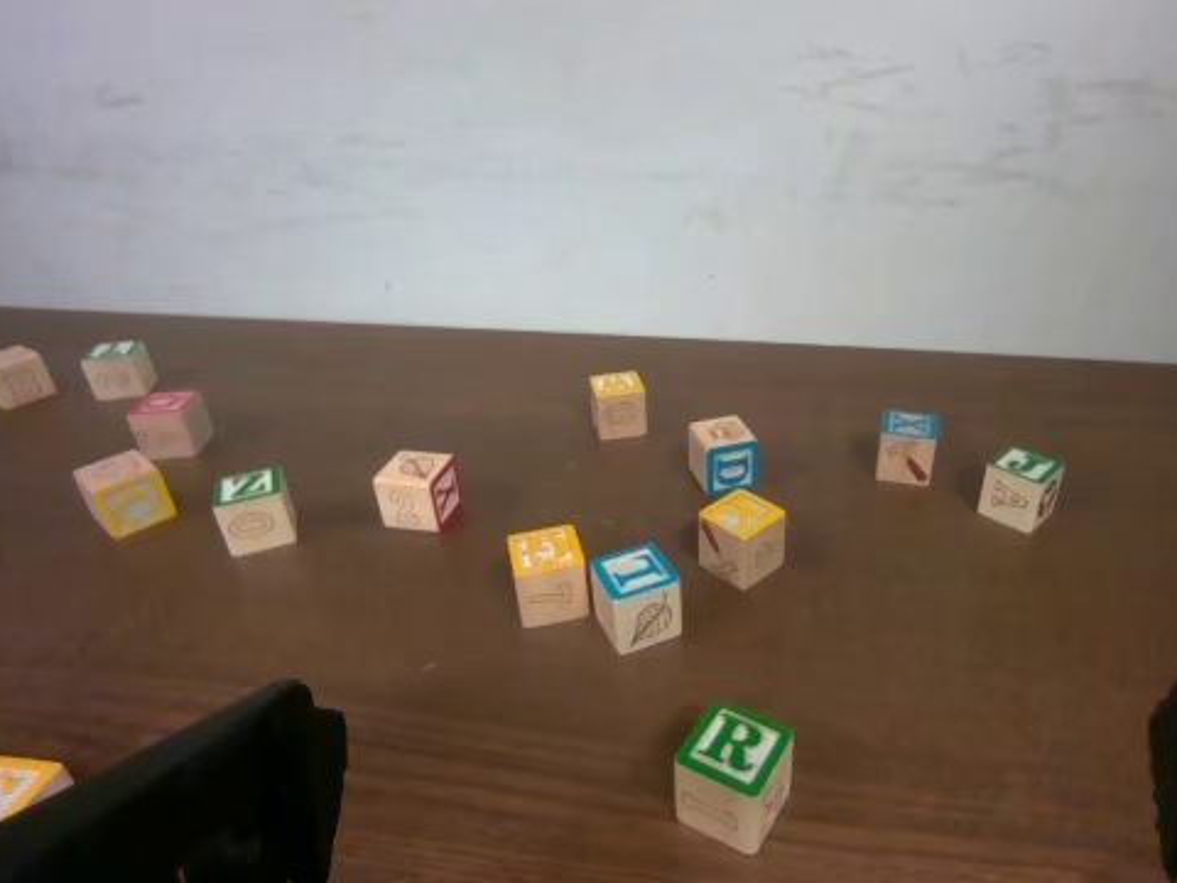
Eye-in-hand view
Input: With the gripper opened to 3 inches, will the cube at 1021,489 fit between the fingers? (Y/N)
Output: Y.
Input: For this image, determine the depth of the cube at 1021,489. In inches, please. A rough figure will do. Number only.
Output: 16
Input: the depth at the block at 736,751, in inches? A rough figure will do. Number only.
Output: 10
